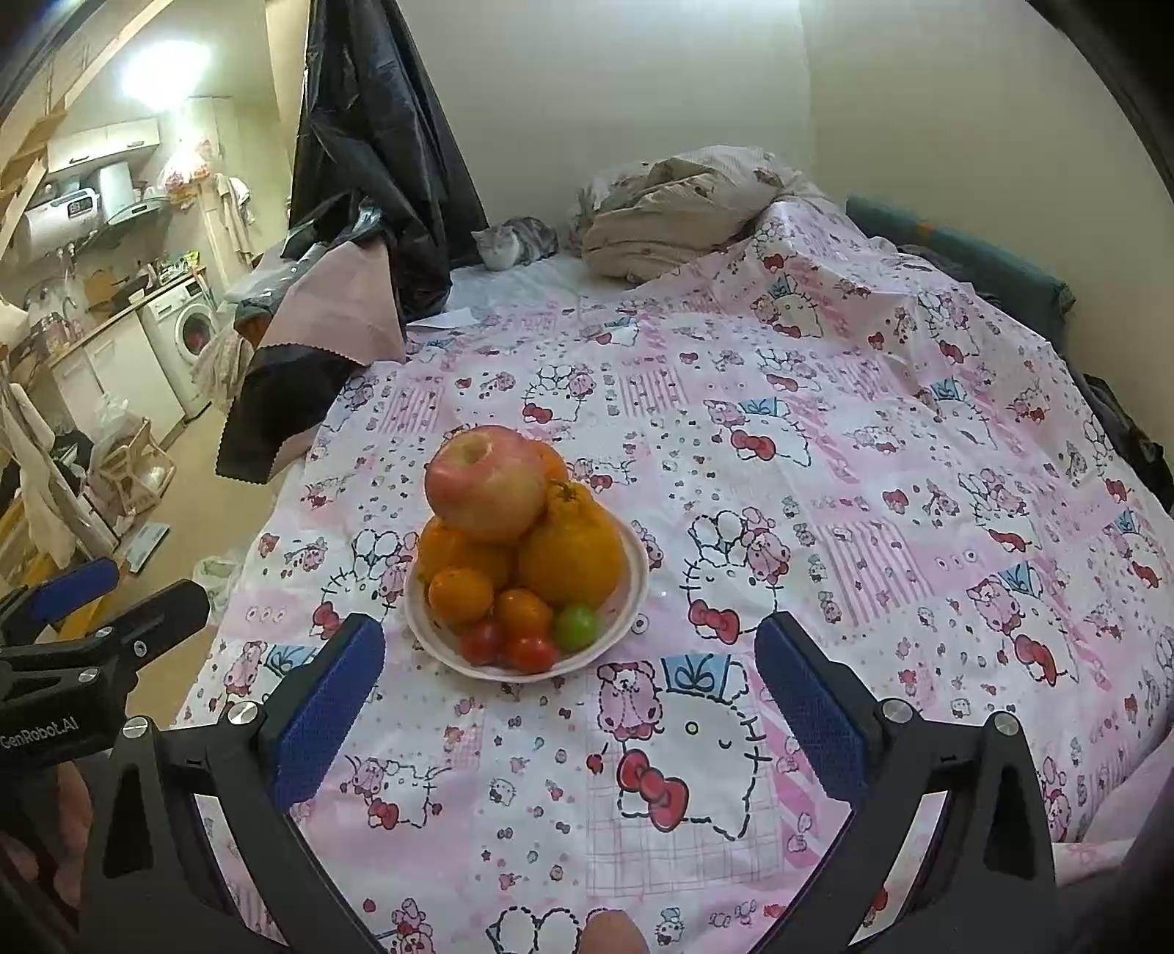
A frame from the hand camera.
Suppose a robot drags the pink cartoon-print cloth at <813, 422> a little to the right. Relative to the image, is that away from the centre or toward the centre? away from the centre
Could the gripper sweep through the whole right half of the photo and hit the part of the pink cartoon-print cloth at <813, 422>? yes
